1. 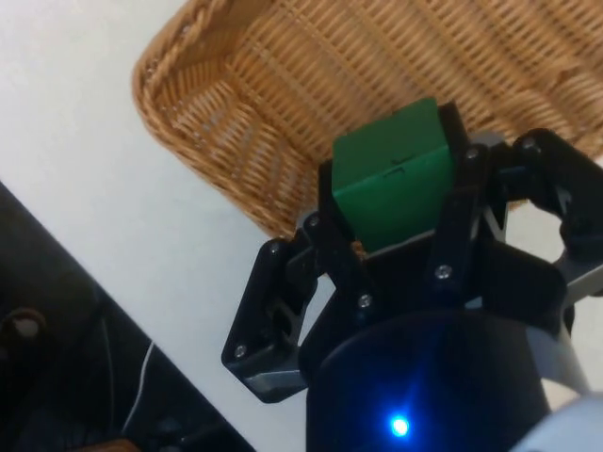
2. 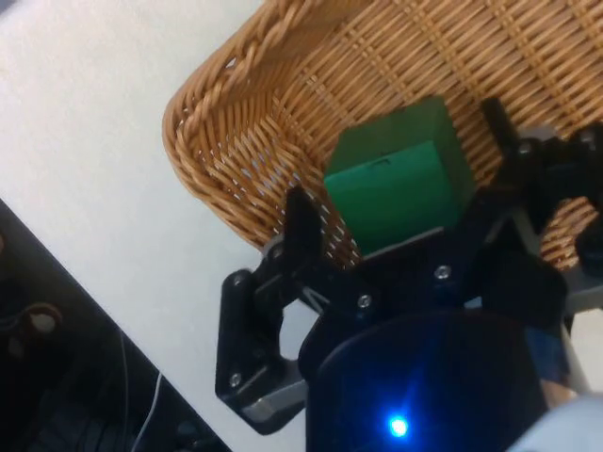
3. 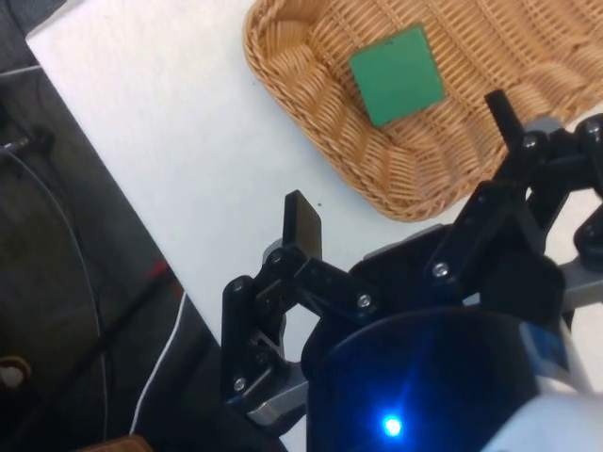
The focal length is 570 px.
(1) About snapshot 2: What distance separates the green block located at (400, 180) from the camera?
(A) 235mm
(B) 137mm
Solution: A
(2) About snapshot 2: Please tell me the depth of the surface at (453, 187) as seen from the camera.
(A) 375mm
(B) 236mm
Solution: B
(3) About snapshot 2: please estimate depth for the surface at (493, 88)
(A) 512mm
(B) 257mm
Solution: B
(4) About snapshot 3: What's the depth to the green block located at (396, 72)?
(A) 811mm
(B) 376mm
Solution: B
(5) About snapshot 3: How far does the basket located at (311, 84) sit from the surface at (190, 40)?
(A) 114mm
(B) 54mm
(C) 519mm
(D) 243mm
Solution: A
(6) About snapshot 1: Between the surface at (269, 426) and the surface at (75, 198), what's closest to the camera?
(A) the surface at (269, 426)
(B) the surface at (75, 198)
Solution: B
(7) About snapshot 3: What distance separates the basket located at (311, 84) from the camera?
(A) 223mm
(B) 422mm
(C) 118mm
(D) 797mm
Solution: B
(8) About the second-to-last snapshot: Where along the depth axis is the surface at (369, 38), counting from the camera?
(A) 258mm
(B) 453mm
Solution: A
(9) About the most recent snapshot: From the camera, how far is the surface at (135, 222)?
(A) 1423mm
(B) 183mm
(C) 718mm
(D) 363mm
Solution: A
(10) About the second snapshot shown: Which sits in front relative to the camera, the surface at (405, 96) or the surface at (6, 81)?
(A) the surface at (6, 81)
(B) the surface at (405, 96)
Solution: B
